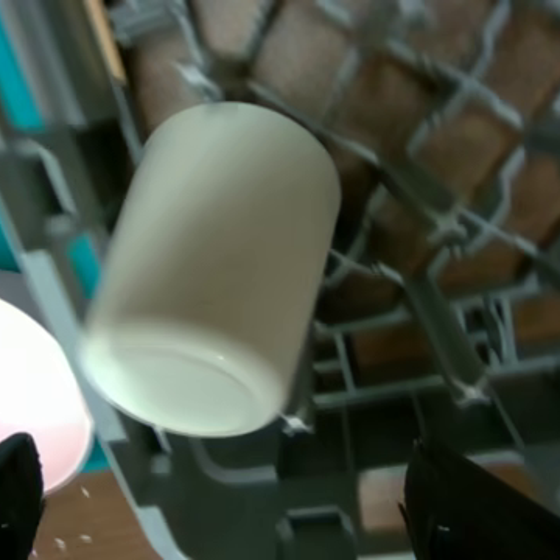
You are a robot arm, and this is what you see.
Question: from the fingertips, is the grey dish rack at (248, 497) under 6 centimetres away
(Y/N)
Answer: N

